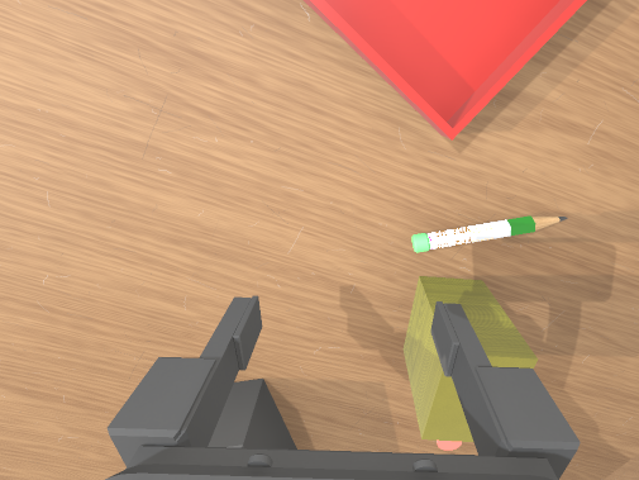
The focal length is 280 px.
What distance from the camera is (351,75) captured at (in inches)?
5.08

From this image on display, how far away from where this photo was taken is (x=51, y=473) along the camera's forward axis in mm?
328

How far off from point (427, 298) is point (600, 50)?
0.480ft

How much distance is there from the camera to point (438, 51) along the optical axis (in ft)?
0.39

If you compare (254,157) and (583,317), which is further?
(583,317)

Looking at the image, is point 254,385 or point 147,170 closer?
point 147,170

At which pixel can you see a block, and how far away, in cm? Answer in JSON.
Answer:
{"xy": [424, 359], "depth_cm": 15.9}

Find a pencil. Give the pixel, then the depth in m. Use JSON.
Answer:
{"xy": [481, 232], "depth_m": 0.149}

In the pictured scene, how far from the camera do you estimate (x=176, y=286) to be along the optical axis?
201 millimetres

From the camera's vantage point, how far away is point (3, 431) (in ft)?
0.98

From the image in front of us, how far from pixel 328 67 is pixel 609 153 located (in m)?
0.15

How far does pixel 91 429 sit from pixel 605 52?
0.45 m

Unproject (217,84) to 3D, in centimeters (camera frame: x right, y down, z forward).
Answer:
(-4.9, -7.6, 13.8)

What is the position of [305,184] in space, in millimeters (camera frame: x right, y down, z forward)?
(-7, -32, 157)

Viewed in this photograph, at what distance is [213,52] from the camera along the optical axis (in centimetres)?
13.2

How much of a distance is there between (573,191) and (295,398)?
24.6 centimetres

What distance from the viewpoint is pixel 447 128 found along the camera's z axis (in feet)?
0.39

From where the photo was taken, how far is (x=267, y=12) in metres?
0.12
